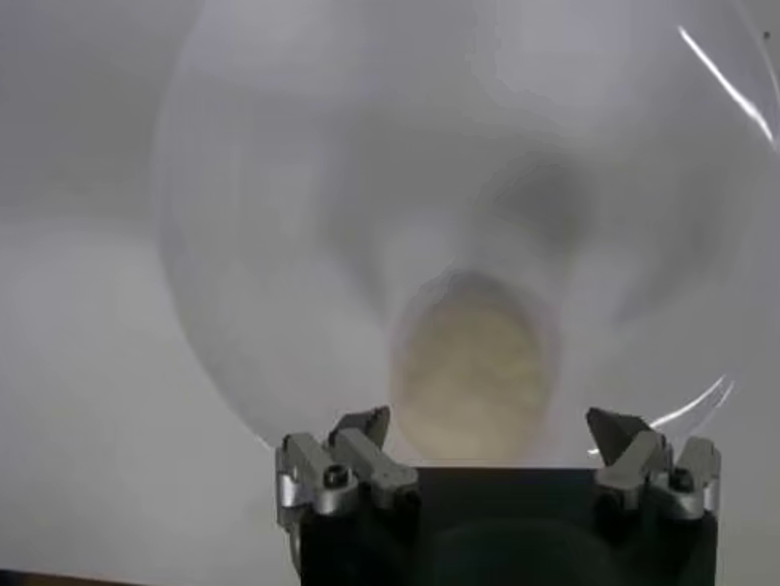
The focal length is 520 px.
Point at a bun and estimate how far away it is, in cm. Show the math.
Location: (471, 371)
Edges: (406, 351), (540, 415)
Apparent size = sqrt((540 - 406)**2 + (415 - 351)**2) = 148 px
Real size ~ 8.1 cm
Distance = focal length * real size / apparent size = 520 * 8.1 / 148 = 28.5 cm
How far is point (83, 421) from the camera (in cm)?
27.6
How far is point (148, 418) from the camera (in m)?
0.278
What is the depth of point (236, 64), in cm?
24.9
